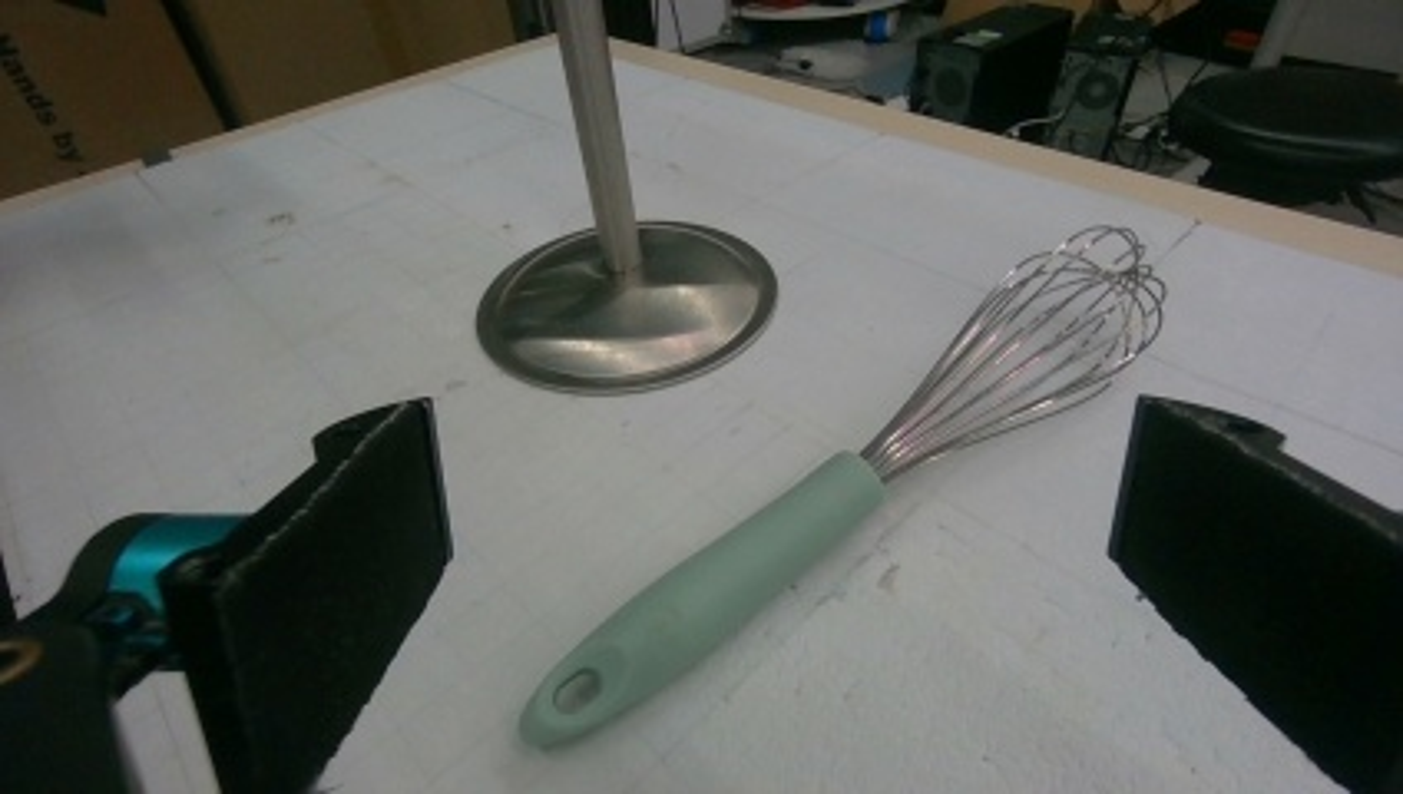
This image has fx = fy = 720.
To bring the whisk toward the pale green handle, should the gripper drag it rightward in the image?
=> No.
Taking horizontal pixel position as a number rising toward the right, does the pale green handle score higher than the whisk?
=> No.
